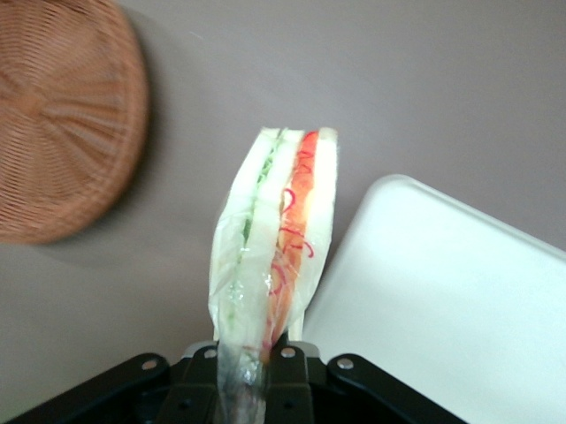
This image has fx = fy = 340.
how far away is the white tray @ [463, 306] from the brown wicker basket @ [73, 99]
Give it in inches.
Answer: 18.9 inches.
